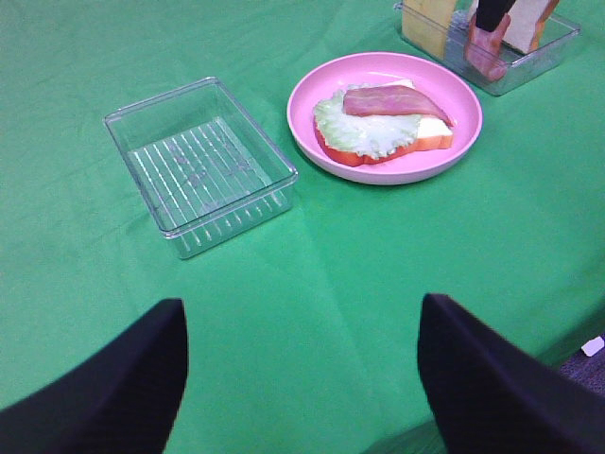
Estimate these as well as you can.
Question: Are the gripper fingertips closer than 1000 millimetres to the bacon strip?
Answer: Yes

